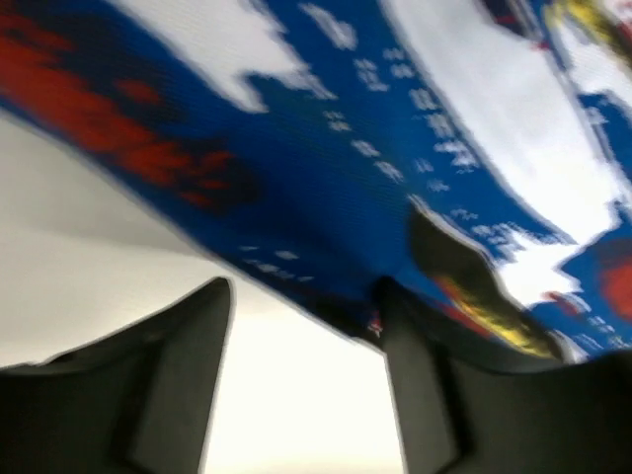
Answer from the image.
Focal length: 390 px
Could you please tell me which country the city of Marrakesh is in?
Morocco
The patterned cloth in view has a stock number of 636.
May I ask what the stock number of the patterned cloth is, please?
The stock number of the patterned cloth is 636.
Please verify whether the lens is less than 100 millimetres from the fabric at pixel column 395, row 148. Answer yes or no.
no
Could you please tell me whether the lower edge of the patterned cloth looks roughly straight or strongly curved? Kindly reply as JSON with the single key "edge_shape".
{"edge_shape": "roughly straight"}
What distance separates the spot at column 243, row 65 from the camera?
102 millimetres
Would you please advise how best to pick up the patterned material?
Pinch its edge and lift gently.
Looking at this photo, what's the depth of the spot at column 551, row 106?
123 millimetres
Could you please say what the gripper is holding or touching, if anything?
Apparently the edge of the patterned cloth.
